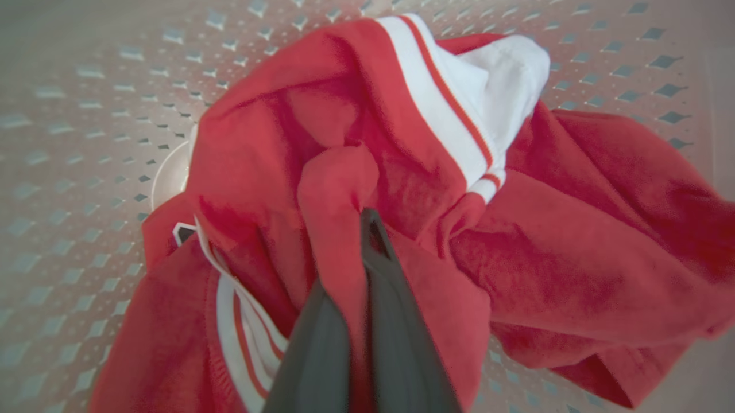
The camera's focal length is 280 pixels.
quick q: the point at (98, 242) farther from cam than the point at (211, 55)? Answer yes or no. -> yes
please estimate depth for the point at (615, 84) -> 13.1 centimeters
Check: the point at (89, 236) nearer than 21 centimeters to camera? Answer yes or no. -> yes
